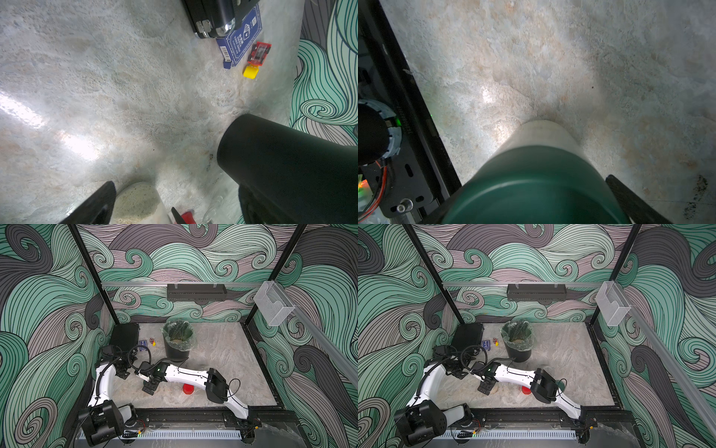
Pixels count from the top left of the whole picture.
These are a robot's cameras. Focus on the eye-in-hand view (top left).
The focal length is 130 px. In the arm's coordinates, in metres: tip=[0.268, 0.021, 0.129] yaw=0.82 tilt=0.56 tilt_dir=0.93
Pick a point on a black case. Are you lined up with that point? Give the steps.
Black case: at (211, 13)
Going straight down, the gripper lands at: (134, 120)
Offset right in the image ≈ 0.093 m
Offset up in the image ≈ 0.126 m
Image right, in the arm's axes = (cos(yaw), sin(yaw)) = (cos(0.82), sin(0.82)) = (0.682, 0.731)
Image up, in the arm's axes = (-sin(yaw), cos(yaw)) = (-0.731, 0.682)
Move = offset right · image right + offset up · image up = 0.093 · (0.682, 0.731) + 0.126 · (-0.731, 0.682) = (-0.029, 0.154) m
Target = tip + move = (0.268, 0.021) + (-0.029, 0.154) = (0.239, 0.175) m
Distance to move = √((-0.029)² + 0.154²) = 0.157 m
Lined up (within 0.02 m)? 0.157 ≥ 0.02, so no
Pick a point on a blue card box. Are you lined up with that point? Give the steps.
Blue card box: at (239, 41)
Going straight down, the gripper lands at: (134, 120)
Offset right in the image ≈ 0.190 m
Offset up in the image ≈ 0.104 m
Image right, in the arm's axes = (cos(yaw), sin(yaw)) = (cos(0.82), sin(0.82)) = (0.682, 0.731)
Image up, in the arm's axes = (-sin(yaw), cos(yaw)) = (-0.731, 0.682)
Move = offset right · image right + offset up · image up = 0.190 · (0.682, 0.731) + 0.104 · (-0.731, 0.682) = (0.054, 0.210) m
Target = tip + move = (0.268, 0.021) + (0.054, 0.210) = (0.322, 0.231) m
Distance to move = √(0.054² + 0.210²) = 0.217 m
Lined up (within 0.02 m)? 0.217 ≥ 0.02, so no
